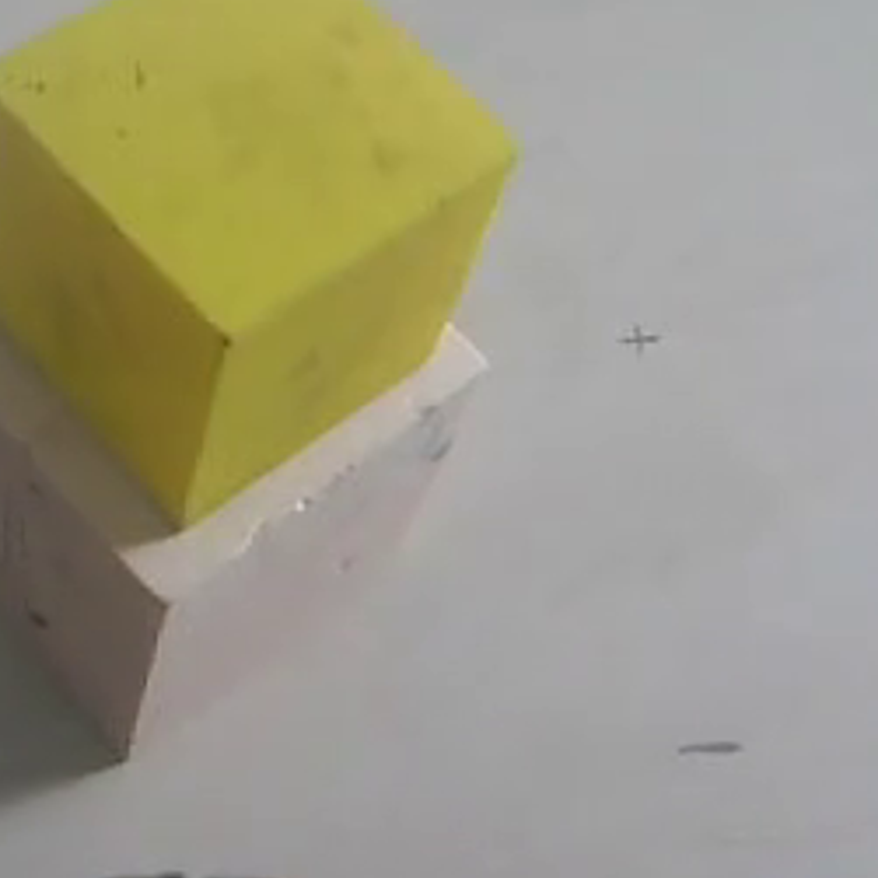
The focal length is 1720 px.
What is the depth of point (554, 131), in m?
0.447
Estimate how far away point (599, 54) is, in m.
0.461
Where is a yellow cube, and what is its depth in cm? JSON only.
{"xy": [239, 190], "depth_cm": 24.9}
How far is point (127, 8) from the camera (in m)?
0.261
